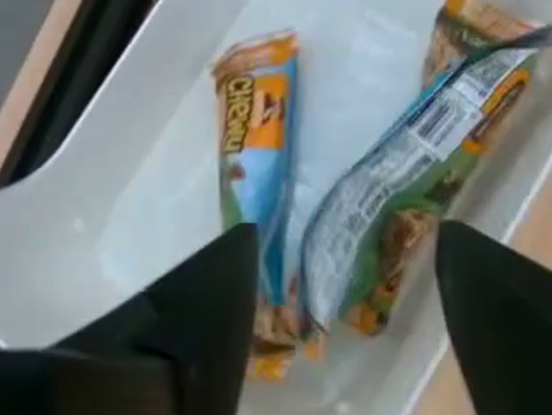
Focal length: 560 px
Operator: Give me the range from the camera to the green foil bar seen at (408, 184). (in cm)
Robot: 19.2 cm
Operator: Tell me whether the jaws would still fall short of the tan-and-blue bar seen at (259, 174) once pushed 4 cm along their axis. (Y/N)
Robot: Y
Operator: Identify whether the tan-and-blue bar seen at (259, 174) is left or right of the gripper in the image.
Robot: Left
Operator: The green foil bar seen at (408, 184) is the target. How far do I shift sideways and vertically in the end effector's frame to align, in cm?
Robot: 2.7 cm right, 2.0 cm down
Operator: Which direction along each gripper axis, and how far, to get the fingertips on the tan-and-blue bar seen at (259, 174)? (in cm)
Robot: 2.5 cm left, 2.1 cm down, 9.2 cm forward
